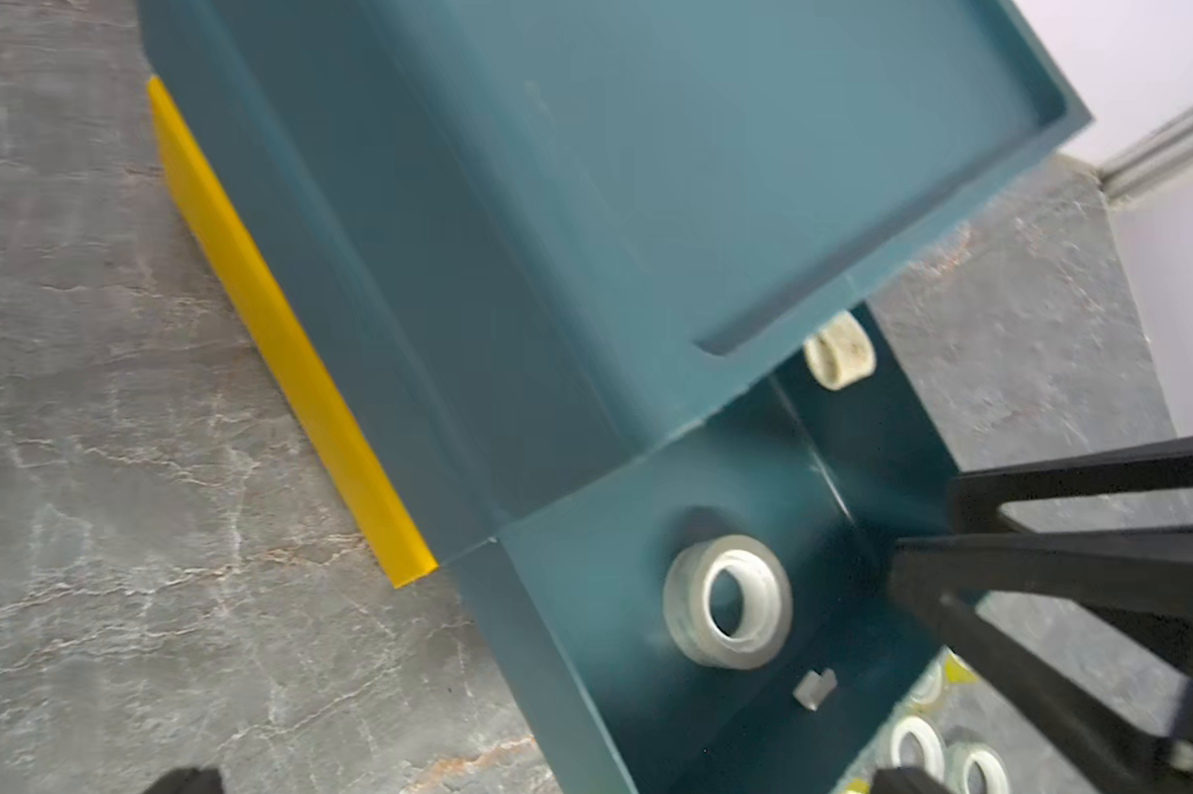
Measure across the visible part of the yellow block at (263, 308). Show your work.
True size ~ 19.8 cm
Edge pixels: (153, 115), (416, 577)
Apparent size = sqrt((416 - 153)**2 + (577 - 115)**2) = 532 px
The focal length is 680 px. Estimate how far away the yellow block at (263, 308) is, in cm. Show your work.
Depth = focal length * true size / apparent size = 680 * 19.8 / 532 = 25.3 cm
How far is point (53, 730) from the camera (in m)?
0.245
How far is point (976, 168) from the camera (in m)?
0.167
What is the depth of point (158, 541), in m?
0.275
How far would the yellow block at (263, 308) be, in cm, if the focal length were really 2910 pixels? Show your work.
Depth = focal length * true size / apparent size = 2910 * 19.8 / 532 = 108.3 cm
